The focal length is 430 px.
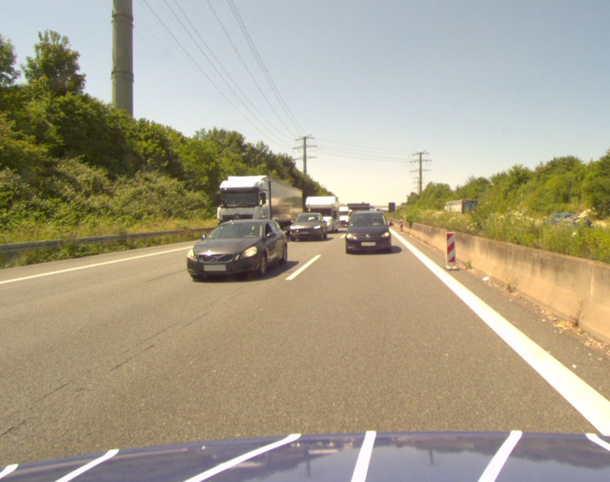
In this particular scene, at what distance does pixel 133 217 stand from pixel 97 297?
23406mm

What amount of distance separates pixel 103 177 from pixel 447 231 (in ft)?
90.7

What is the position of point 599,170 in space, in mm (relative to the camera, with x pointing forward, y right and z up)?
(46142, 35521, 8389)

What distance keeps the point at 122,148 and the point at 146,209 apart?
38.4 feet

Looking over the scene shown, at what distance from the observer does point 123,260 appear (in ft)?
60.9

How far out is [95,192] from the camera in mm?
32604

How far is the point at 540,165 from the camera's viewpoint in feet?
225

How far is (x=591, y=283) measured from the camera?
16.0ft

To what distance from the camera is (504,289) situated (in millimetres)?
7875

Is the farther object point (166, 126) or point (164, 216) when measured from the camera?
point (166, 126)

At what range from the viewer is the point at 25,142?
85.8 ft

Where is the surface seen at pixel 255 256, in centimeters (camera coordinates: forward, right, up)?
(1085, -106, -35)

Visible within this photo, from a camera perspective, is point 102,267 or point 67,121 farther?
point 67,121

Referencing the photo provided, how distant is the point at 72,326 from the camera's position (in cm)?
761

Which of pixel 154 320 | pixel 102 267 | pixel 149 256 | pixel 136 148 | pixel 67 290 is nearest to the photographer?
pixel 154 320

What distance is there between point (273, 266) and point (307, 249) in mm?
7689

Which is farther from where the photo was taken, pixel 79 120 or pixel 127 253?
pixel 79 120

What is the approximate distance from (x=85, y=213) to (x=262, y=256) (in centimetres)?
1950

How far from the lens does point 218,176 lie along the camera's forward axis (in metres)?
49.4

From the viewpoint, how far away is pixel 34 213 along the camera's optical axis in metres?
23.5

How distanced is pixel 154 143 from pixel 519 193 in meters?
57.7

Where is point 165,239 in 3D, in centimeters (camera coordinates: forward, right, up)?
(2870, -833, 21)

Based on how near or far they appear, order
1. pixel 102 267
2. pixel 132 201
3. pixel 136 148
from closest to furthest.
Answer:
1. pixel 102 267
2. pixel 132 201
3. pixel 136 148
